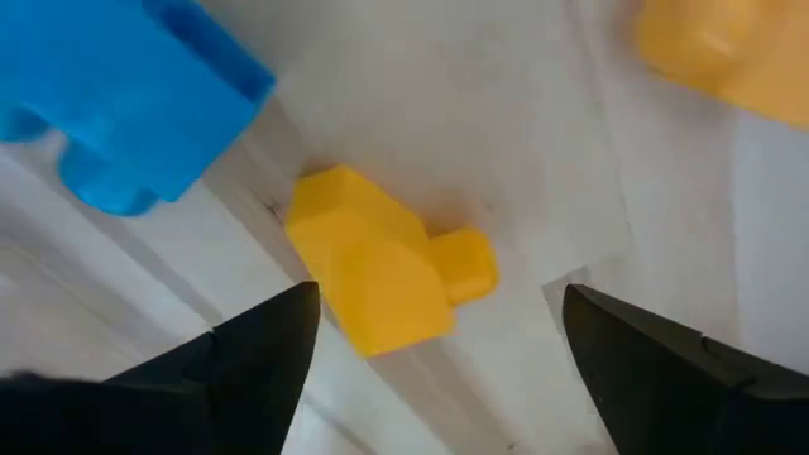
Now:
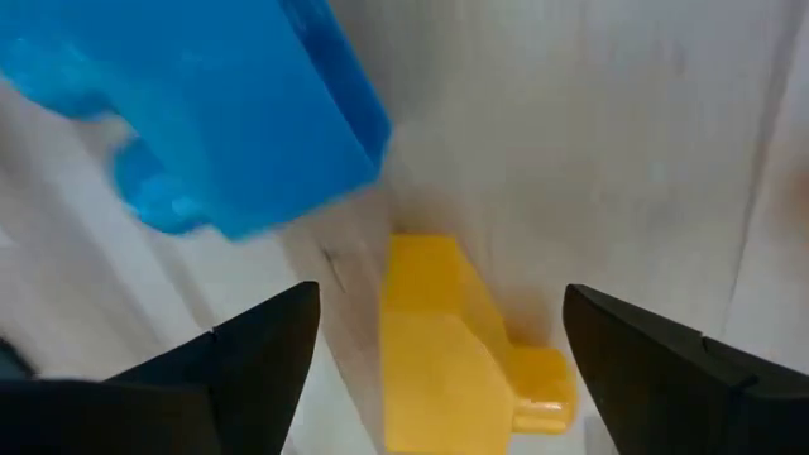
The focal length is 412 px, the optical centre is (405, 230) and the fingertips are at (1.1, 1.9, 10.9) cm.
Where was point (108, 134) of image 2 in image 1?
[48, 148]
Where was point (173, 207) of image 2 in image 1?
[122, 194]
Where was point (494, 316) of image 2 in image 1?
[412, 221]
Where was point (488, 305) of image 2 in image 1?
[403, 213]
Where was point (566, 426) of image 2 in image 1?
[492, 285]
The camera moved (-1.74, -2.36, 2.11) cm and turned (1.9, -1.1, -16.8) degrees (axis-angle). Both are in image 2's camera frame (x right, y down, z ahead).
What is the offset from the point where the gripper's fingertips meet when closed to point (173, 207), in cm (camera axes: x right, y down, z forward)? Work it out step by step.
Match in image 1: (122, 194)
Lens distortion: small
Without the rotation = (122, 194) rotated by (-1.9, 1.1, 16.8) degrees = (155, 130)
Parallax in y = 130 - 207 = -77 px
Pixels from centre = 130 - 230 = -100 px
Depth = (focal length × move down - pixels from centre × move ahead) / parallax = (412 × (-2.36) - (-100) × 2.11) / (-77) = (-972.32 - (-211)) / (-77) = -761.32 / (-77) = 9.9 cm
Right of the camera = (x - centre x) × depth / focal length = (173 - 405) × 9.9 / 412 = -5.6 cm
Down from the camera = (y - centre y) × depth / focal length = (207 - 230) × 9.9 / 412 = -0.6 cm
From the fingertips = (right, down, depth) - fingertips = (-5.6, -0.6, 9.9) - (1.1, 1.9, 10.9) = (-6.7, -2.5, -1.0) cm
Between the fingers? no
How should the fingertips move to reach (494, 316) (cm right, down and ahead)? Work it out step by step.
Match in image 1: (412, 221)
Lens distortion: small
Without the rotation = (412, 221) rotated by (-1.9, 1.1, 16.8) degrees = (420, 238)
Parallax in y = 238 - 316 = -78 px
Pixels from centre = 238 - 230 = 8 px
Depth = (focal length × move down - pixels from centre × move ahead) / parallax = (412 × (-2.36) - 8 × 2.11) / (-78) = (-972.32 - 16.88) / (-78) = -989.2 / (-78) = 12.7 cm
Right of the camera = (x - centre x) × depth / focal length = (494 - 405) × 12.7 / 412 = 2.7 cm
Down from the camera = (y - centre y) × depth / focal length = (316 - 230) × 12.7 / 412 = 2.7 cm
From the fingertips = (right, down, depth) - fingertips = (2.7, 2.7, 12.7) - (1.1, 1.9, 10.9) = (1.6, 0.8, 1.8) cm
Between the fingers? maybe
